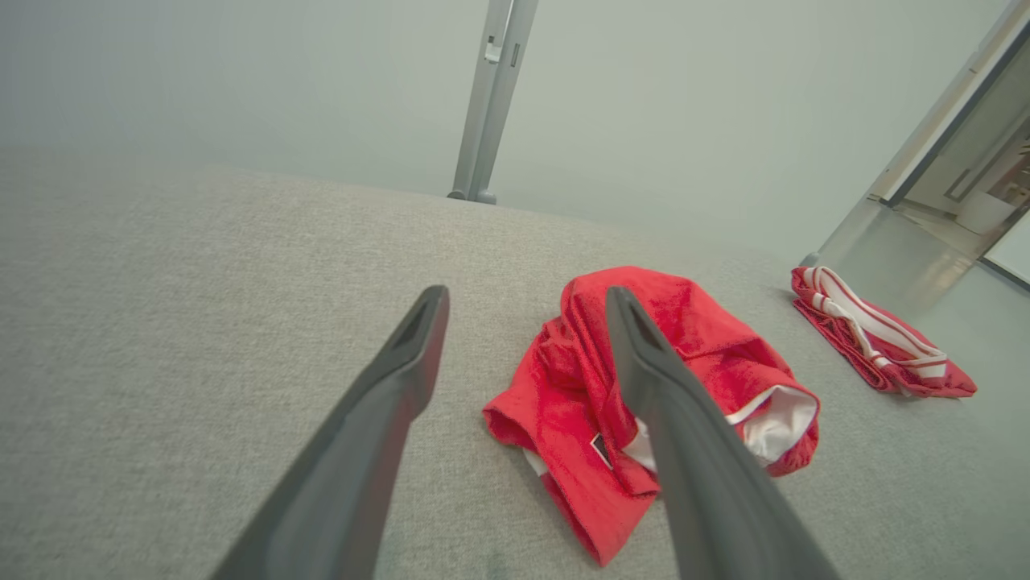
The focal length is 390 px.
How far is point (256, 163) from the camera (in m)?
0.641
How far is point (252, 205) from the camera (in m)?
0.319
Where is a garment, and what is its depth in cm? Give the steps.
Pixel: (899, 361)
Edges: (854, 367), (895, 317)
Size in the image = sqrt((895 - 854)**2 + (367 - 317)**2) = 65 px
Physical size ~ 6.6 cm
Depth = focal length * physical size / size in the image = 390 * 6.6 / 65 = 39.6 cm
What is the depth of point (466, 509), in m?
0.184
